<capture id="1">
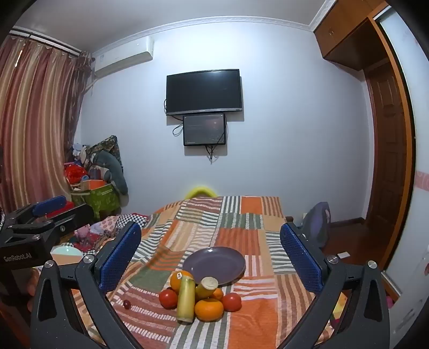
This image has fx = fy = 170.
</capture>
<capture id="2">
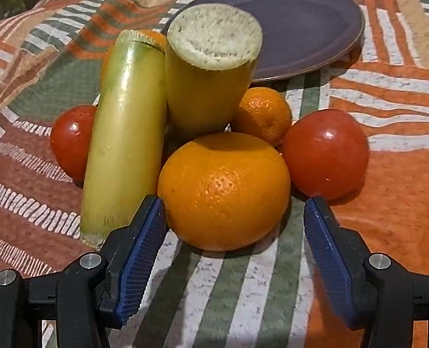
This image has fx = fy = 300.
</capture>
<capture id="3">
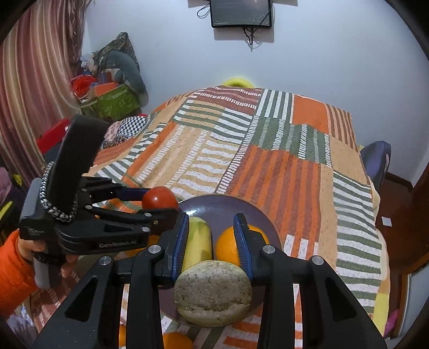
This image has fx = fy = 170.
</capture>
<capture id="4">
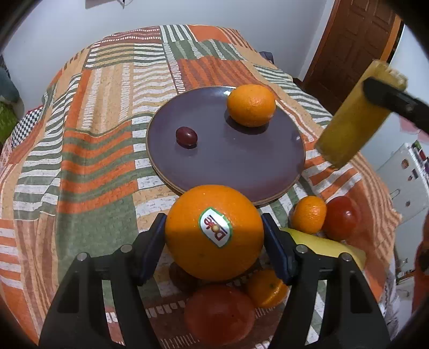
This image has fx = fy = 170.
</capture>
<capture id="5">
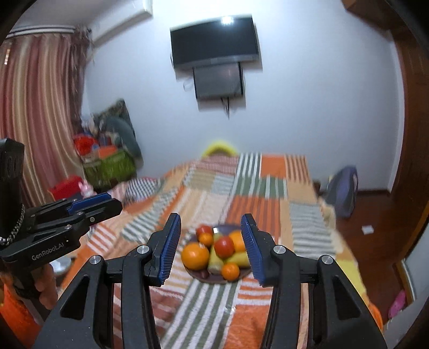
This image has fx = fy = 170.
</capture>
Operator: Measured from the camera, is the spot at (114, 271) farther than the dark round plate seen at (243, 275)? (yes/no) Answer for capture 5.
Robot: no
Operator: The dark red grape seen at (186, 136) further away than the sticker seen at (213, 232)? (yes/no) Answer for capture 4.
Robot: yes
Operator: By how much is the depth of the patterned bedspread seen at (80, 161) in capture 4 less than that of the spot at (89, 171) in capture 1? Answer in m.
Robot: 1.301
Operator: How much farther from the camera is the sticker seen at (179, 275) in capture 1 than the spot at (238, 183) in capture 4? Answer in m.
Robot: 0.199
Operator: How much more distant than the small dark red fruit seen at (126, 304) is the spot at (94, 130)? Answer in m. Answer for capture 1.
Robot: 1.406
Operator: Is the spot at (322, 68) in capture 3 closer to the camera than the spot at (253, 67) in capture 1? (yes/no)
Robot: yes
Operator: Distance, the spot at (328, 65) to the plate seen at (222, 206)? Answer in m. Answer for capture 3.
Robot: 1.191
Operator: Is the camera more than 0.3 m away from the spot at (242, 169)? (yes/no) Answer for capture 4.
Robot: no
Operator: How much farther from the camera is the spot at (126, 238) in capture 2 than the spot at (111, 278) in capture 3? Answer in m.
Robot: 0.038
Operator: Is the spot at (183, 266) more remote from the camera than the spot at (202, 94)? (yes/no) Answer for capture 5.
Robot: no
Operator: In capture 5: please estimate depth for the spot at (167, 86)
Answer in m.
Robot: 1.353
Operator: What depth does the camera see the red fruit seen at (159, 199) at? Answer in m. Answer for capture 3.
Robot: 0.196
